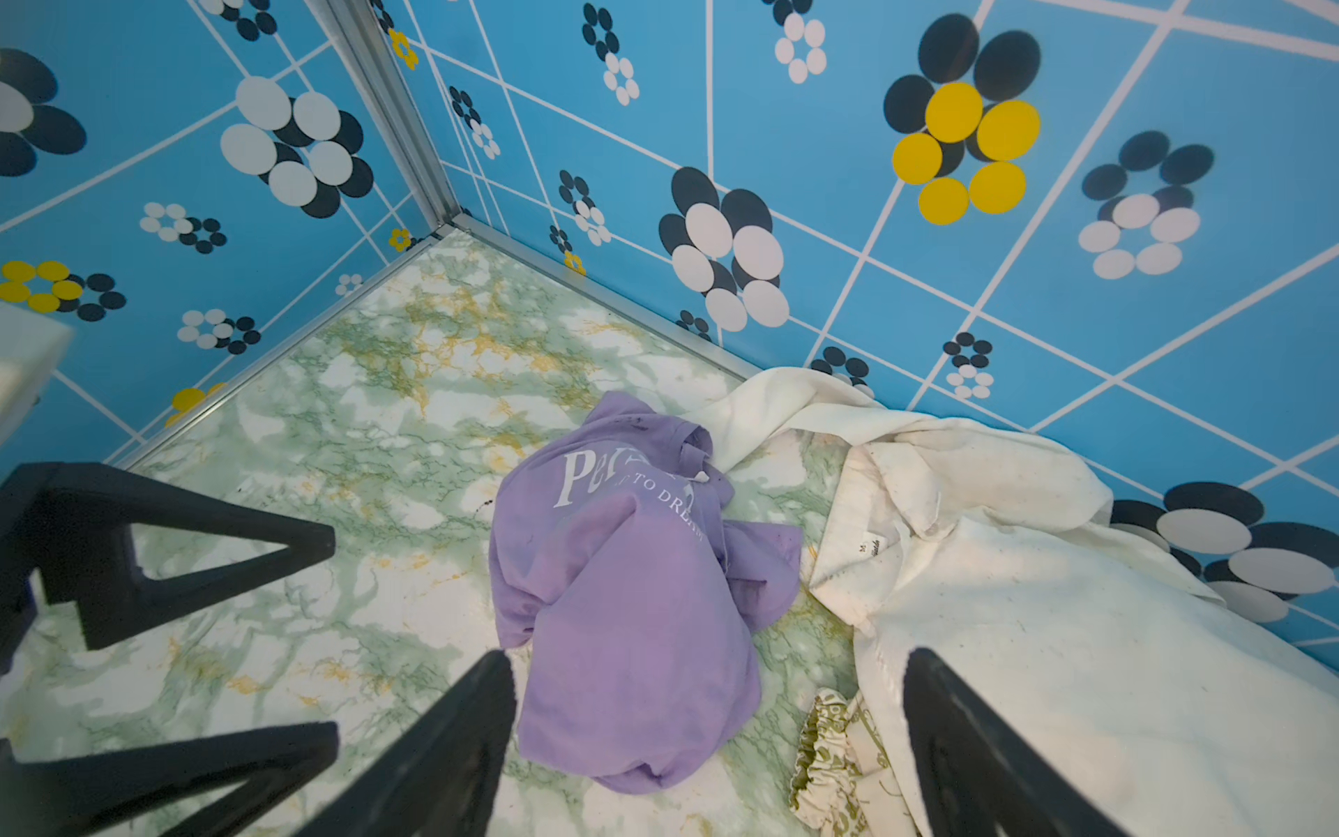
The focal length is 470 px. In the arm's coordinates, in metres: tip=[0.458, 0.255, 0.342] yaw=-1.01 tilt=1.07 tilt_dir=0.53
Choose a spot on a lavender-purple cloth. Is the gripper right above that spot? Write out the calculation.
Lavender-purple cloth: at (639, 585)
Where the gripper would land: (679, 725)
Error right in the image ≈ -0.026 m
Error up in the image ≈ 0.065 m
Image right, in the arm's axes = (cos(yaw), sin(yaw)) = (cos(-1.01), sin(-1.01)) = (0.532, -0.847)
Image up, in the arm's axes = (-sin(yaw), cos(yaw)) = (0.847, 0.532)
Move = error right × image right + error up × image up = -0.026 × (0.532, -0.847) + 0.065 × (0.847, 0.532) = (0.041, 0.057) m
Target = tip + move = (0.458, 0.255) + (0.041, 0.057) = (0.499, 0.312) m
Length of the move = √(0.041² + 0.057²) = 0.070 m
Lined up (within 0.02 m)? 0.070 ≥ 0.02, so no
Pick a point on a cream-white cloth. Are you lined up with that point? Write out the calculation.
Cream-white cloth: at (1183, 716)
Where the gripper would land: (679, 725)
Error right in the image ≈ 0.295 m
Error up in the image ≈ -0.001 m
Image right, in the arm's axes = (cos(yaw), sin(yaw)) = (cos(-1.01), sin(-1.01)) = (0.532, -0.847)
Image up, in the arm's axes = (-sin(yaw), cos(yaw)) = (0.847, 0.532)
Move = error right × image right + error up × image up = 0.295 × (0.532, -0.847) + (-0.001) × (0.847, 0.532) = (0.156, -0.250) m
Target = tip + move = (0.458, 0.255) + (0.156, -0.250) = (0.614, 0.005) m
Length of the move = √(0.156² + (-0.250)²) = 0.295 m
Lined up (within 0.02 m)? 0.295 ≥ 0.02, so no
